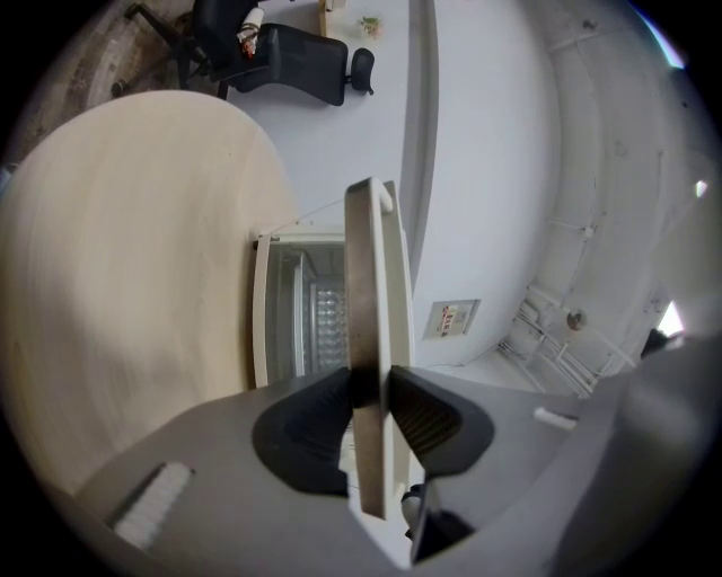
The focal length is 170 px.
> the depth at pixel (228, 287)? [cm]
About 19.6 cm.
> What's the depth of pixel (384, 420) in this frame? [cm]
Roughly 9.0 cm.
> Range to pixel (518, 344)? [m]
It's 1.658 m away.
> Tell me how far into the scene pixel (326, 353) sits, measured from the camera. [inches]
Approximately 17.7 in.
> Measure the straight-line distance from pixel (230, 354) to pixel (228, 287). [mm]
92 mm
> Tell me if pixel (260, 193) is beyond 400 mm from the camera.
nope
